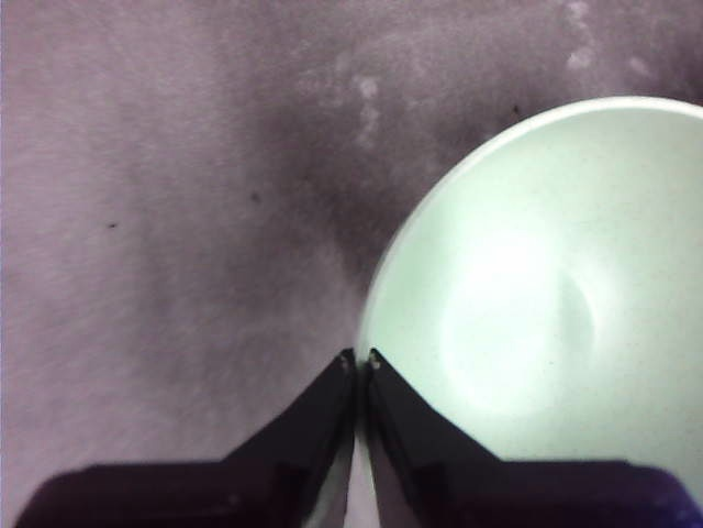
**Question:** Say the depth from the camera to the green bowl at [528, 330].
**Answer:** Its depth is about 17.2 cm.

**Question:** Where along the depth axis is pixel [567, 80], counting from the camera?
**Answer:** Maybe 27.6 cm.

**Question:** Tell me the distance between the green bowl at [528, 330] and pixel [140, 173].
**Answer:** Around 20.9 cm.

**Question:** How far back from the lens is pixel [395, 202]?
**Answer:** About 26.4 cm.

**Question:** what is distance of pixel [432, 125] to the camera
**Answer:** 27.0 cm.

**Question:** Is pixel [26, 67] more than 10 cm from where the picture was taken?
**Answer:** Yes

